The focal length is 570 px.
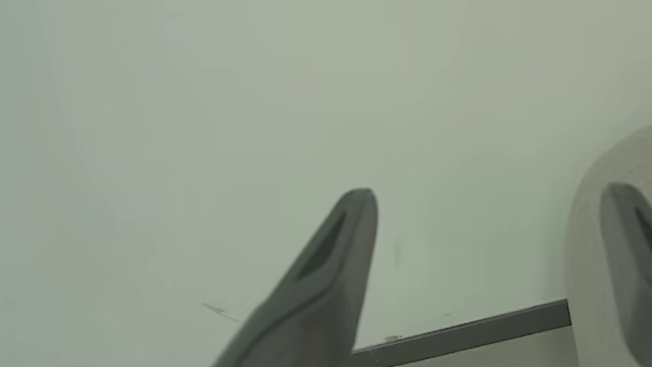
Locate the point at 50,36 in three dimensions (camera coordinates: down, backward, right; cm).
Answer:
(-14.1, -60.7, -25.5)

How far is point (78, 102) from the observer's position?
645 millimetres

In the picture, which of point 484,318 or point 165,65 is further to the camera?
point 484,318

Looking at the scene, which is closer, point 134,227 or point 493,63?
point 493,63

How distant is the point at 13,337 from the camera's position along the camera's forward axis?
0.91m

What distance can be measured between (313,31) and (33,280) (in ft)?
1.73

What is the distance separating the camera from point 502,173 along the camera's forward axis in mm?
581

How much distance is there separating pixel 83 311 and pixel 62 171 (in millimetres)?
234

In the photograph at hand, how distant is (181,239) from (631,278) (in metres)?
0.69

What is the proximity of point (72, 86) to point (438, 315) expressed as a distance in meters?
0.49

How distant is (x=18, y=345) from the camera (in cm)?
91.6

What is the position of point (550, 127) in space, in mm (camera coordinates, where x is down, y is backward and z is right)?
(-56, -536, 224)

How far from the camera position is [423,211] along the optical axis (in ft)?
2.08

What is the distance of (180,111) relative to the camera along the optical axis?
624mm

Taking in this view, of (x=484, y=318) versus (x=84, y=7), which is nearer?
(x=84, y=7)

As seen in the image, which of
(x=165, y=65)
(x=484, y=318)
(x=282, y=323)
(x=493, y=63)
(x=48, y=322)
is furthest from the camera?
(x=48, y=322)

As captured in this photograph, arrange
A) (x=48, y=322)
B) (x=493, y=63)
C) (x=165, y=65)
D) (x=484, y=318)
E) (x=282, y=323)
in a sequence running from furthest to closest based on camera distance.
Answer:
(x=48, y=322), (x=484, y=318), (x=165, y=65), (x=493, y=63), (x=282, y=323)

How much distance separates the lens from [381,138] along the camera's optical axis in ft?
1.93

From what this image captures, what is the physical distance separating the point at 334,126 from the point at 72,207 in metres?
0.34

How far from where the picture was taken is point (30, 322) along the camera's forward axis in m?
0.88

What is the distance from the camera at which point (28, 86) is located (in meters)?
0.65

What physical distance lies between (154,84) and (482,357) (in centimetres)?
51.1

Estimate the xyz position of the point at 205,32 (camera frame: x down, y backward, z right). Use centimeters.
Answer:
(-14.1, -56.6, -10.7)
